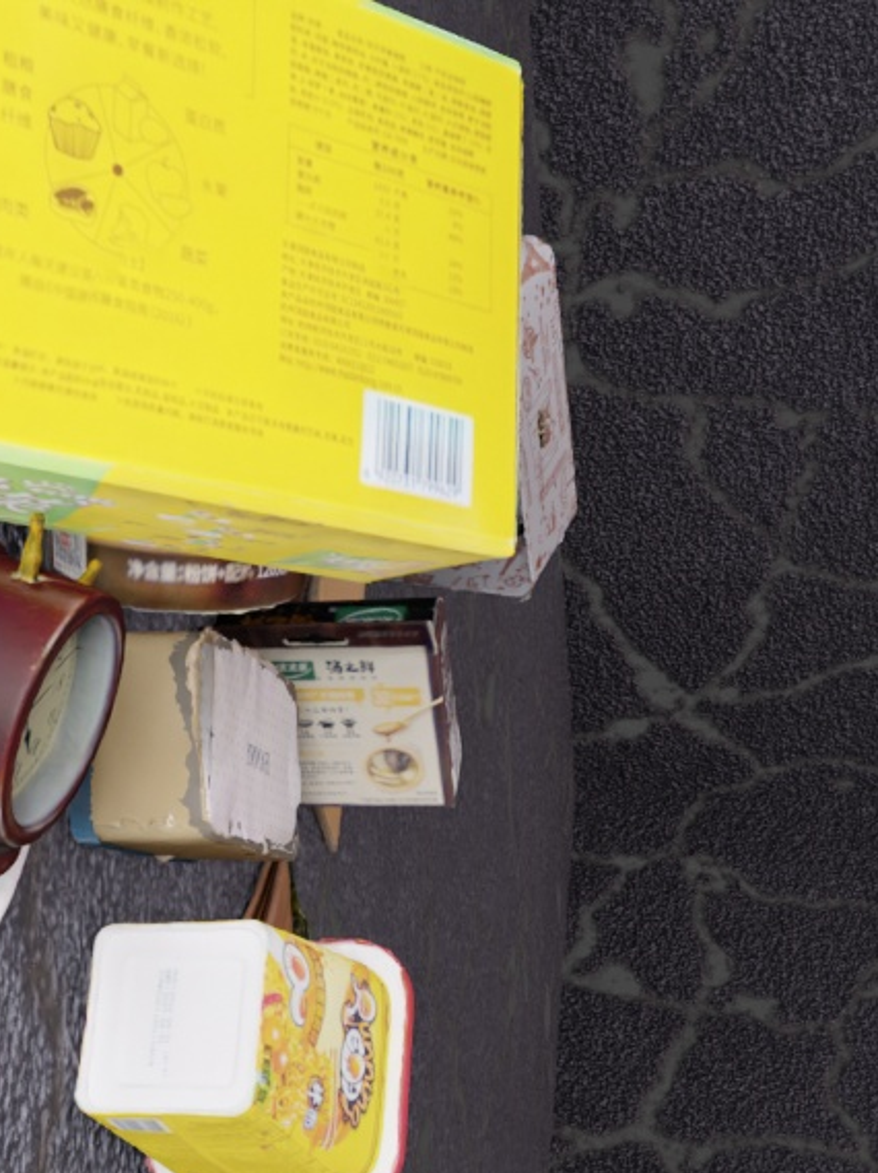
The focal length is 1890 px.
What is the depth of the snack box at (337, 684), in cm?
92.3
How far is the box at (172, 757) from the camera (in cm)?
77.9
